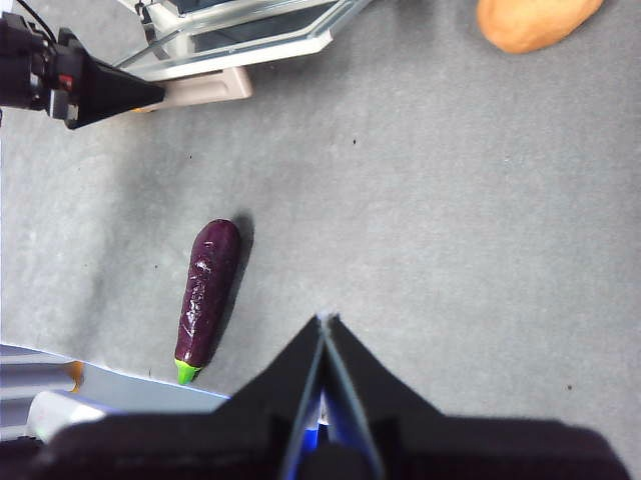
The eggplant near 208,291 width (centimeters)?
4.2 cm.
What's the span of the eggplant near 208,291 along its longest direction (centimeters)?
17.0 cm.
Figure out whether the potato near 532,19 or the eggplant near 208,291 is nearer the camera.
The potato.
